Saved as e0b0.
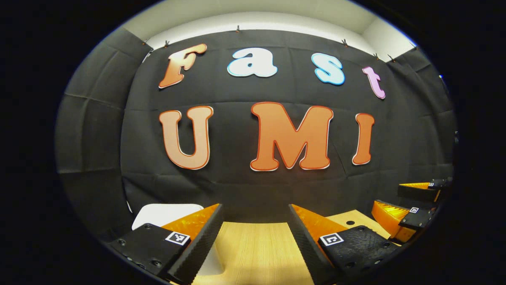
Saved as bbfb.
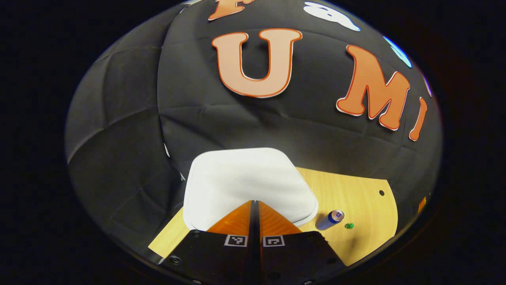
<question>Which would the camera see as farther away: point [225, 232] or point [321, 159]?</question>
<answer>Point [321, 159].</answer>
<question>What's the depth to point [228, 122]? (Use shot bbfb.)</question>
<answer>About 0.566m.</answer>
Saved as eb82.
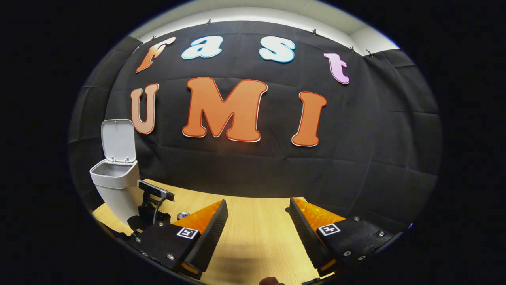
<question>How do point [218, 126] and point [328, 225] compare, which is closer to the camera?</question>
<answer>Point [328, 225].</answer>
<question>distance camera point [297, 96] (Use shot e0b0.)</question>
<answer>About 0.425m.</answer>
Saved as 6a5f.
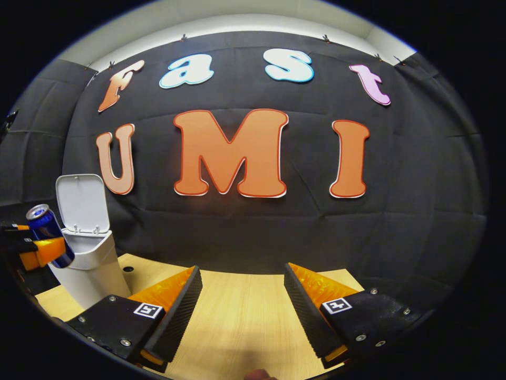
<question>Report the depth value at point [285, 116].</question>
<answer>About 0.449m.</answer>
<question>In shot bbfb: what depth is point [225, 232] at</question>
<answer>About 0.078m.</answer>
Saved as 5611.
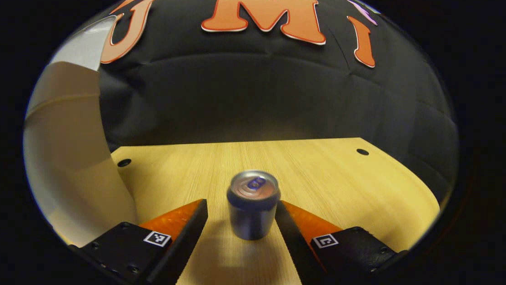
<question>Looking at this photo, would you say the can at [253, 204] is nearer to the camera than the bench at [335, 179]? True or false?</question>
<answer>True.</answer>
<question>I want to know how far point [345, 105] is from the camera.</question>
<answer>About 0.473m.</answer>
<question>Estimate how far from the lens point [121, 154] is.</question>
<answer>About 0.360m.</answer>
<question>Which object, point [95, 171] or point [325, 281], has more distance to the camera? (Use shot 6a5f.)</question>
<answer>Point [95, 171].</answer>
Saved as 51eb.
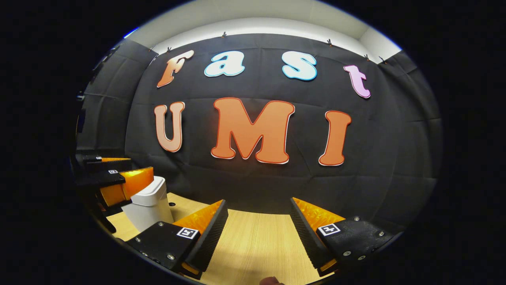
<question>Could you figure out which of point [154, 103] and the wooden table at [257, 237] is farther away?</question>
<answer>Point [154, 103].</answer>
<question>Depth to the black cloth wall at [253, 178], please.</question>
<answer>About 0.562m.</answer>
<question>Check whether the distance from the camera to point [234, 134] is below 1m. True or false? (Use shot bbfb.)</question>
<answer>True.</answer>
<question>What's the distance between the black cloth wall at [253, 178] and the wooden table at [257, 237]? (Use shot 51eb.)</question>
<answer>About 0.318m.</answer>
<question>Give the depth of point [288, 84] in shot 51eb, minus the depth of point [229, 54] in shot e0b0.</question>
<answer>0.067m.</answer>
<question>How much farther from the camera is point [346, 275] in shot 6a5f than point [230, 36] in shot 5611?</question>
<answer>0.238m.</answer>
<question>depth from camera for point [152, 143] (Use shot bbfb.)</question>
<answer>About 0.509m.</answer>
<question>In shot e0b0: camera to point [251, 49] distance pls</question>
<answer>About 0.412m.</answer>
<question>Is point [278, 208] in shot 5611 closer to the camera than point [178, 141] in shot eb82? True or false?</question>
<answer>True.</answer>
